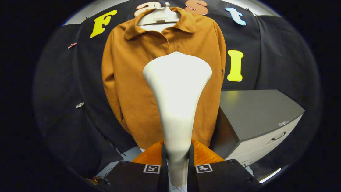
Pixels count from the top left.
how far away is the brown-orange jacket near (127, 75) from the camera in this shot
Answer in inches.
11.4 inches.
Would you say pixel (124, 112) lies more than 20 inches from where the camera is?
No.
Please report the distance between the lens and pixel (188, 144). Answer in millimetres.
110 millimetres.
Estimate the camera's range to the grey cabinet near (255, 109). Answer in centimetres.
25.8 centimetres.
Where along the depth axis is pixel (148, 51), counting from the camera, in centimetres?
26.3 centimetres.
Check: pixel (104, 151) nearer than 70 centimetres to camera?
No.
